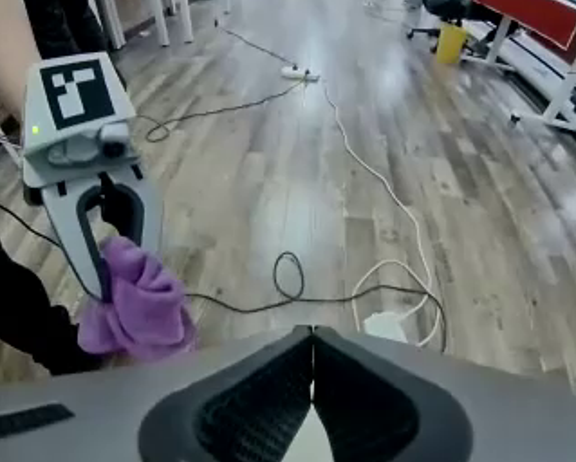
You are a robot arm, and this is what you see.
What is the distance between the camera and pixel (253, 248)? Answer in mm. Don't use digits.
Eight hundred forty-three millimetres
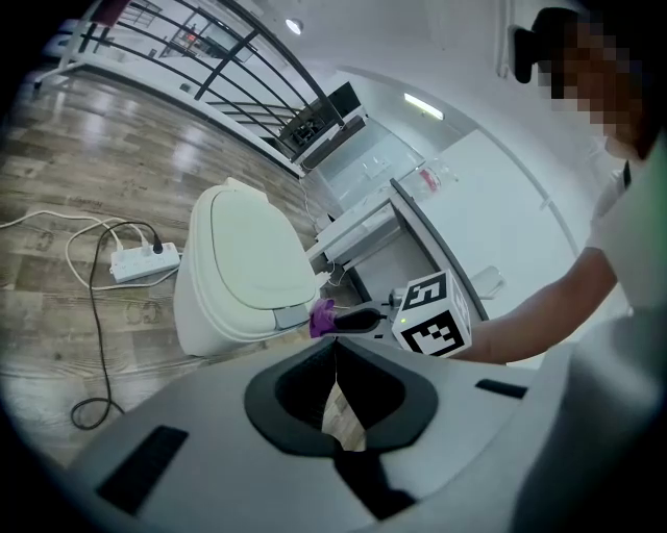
What is the distance between the camera and pixel (287, 132)? Answer in mm. Don't use digits.
Two thousand six hundred fifty-eight millimetres
